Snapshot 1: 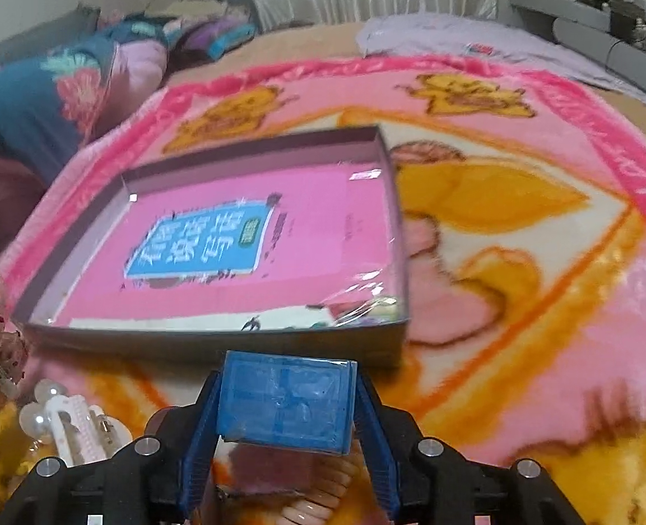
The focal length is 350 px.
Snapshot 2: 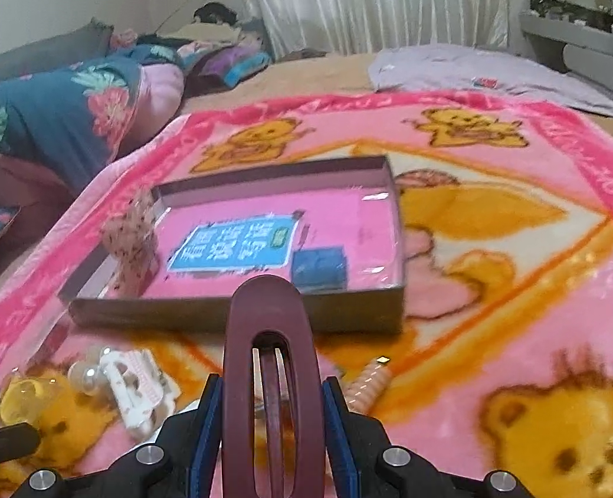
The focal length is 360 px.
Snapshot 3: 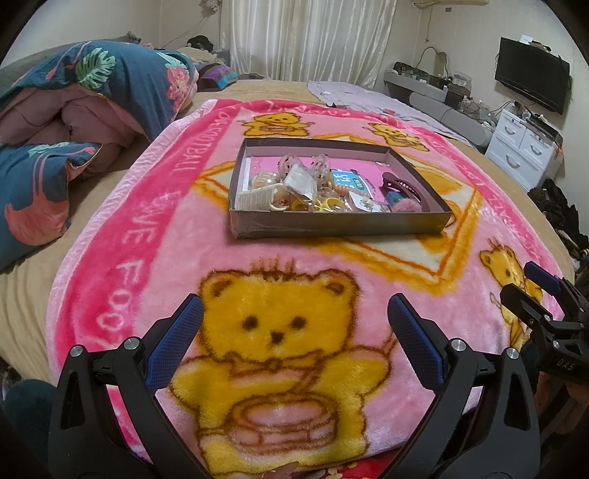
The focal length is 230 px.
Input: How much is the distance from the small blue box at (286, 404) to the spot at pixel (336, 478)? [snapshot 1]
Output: about 5.4 centimetres
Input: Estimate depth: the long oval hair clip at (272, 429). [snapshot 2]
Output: about 11.0 centimetres
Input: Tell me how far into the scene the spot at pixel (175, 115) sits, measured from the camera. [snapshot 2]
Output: about 110.2 centimetres
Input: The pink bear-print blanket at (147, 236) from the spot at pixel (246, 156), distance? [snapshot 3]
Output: about 23.4 centimetres
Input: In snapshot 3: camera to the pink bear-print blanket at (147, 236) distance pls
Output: about 24.2 centimetres
